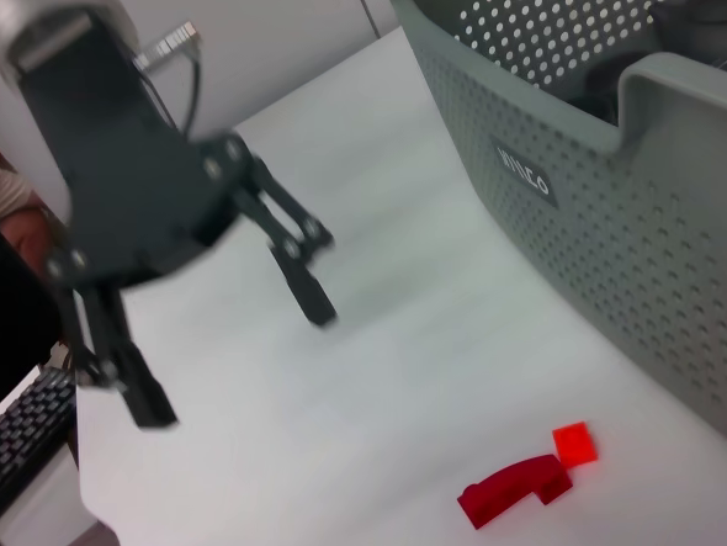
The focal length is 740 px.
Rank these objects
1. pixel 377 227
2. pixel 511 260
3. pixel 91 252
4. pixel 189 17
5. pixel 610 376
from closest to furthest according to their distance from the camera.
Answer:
pixel 91 252, pixel 610 376, pixel 511 260, pixel 377 227, pixel 189 17

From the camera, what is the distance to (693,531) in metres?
0.293

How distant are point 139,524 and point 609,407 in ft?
0.868

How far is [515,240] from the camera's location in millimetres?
431

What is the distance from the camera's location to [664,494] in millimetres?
308

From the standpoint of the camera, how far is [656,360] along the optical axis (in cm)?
31.6

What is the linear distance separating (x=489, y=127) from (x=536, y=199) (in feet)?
0.130

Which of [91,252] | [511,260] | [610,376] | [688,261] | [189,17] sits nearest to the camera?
[688,261]

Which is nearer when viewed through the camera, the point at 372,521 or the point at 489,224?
the point at 372,521

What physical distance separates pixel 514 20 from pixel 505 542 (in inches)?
12.47

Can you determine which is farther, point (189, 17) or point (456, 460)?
point (189, 17)

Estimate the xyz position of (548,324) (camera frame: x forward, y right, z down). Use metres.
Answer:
(0.396, 0.099, 0.028)

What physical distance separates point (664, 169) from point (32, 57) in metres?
0.242

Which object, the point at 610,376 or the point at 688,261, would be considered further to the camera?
the point at 610,376

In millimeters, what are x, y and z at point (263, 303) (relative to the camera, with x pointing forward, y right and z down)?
(523, -70, 22)

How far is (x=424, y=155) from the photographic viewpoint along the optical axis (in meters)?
0.567

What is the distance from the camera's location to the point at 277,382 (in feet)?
1.506

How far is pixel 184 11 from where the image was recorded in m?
0.723

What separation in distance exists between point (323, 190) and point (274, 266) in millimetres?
85

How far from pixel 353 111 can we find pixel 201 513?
38.7 cm

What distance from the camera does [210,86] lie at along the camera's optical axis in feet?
2.515

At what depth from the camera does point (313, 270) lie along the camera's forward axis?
1.724ft

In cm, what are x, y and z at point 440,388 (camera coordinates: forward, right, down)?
(39.8, 4.1, 6.2)
